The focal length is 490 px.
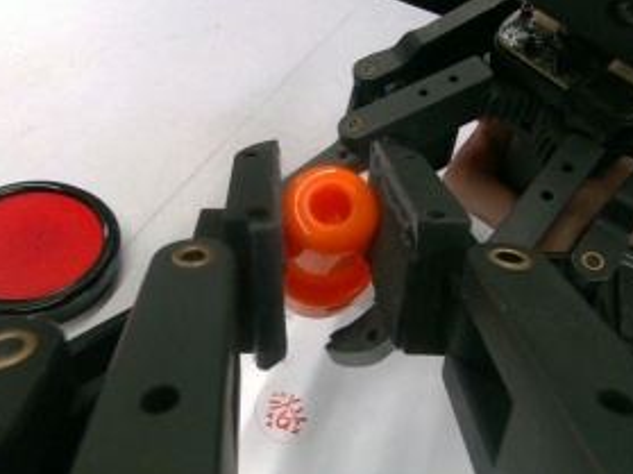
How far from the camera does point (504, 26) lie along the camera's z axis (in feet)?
0.500

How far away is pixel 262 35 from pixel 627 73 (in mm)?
276

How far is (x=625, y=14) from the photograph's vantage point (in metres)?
0.127

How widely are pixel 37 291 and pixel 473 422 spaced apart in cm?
16.5

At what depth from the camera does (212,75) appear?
12.30 inches

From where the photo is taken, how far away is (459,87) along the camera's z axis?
0.151m

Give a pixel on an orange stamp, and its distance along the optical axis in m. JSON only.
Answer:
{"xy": [327, 239], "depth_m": 0.097}

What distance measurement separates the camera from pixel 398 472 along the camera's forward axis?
18.0cm

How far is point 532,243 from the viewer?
127 mm

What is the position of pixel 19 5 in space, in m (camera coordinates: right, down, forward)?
(-0.199, -0.155, 0.315)

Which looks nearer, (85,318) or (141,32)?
(85,318)

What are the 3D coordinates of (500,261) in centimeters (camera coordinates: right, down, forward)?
(2.7, 0.4, 7.5)

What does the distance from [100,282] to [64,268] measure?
0.049 feet

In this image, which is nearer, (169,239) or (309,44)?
(169,239)

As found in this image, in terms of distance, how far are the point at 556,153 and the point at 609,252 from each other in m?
0.031

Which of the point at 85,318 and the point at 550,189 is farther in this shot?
the point at 85,318

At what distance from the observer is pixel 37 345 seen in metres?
0.057

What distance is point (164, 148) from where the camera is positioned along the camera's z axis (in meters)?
0.260
